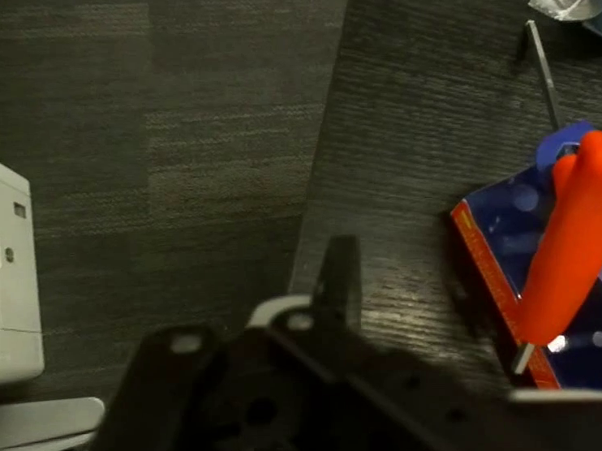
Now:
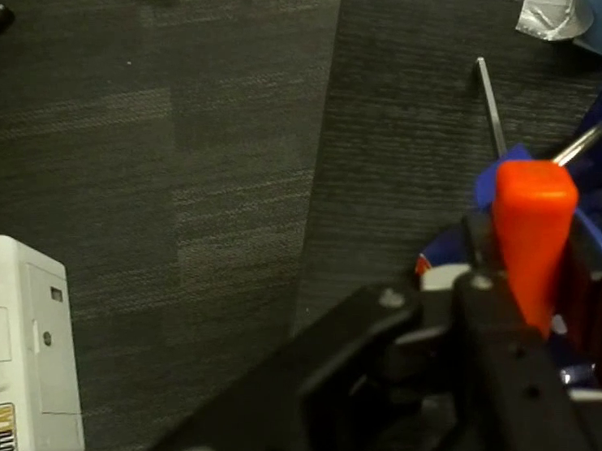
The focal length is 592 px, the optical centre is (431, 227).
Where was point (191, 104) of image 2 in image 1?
[169, 24]
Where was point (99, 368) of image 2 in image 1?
[62, 288]
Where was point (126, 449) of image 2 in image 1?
[87, 370]
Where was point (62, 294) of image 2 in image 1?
[26, 211]
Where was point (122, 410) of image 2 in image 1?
[84, 330]
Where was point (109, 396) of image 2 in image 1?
[72, 316]
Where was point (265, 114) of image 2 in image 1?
[247, 44]
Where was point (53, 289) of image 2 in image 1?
[16, 204]
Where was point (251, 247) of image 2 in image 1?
[224, 180]
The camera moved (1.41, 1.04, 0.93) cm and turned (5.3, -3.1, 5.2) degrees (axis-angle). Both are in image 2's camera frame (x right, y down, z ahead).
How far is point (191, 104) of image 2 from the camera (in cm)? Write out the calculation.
Same point in image 1: (169, 24)
Lens distortion: small
Without the rotation = (169, 24) rotated by (-5.3, 3.1, -5.2) degrees = (198, 109)
Parallax in x = 198 − 191 = 7 px, too small to triangulate
Depth by eye ≈ 142.6 cm
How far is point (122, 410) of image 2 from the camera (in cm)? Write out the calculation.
Same point in image 1: (84, 330)
Lens distortion: small
Without the rotation = (84, 330) rotated by (-5.3, 3.1, -5.2) degrees = (131, 413)
Parallax in x = 131 − 122 = 9 px, too small to triangulate
Depth by eye ≈ 120.1 cm
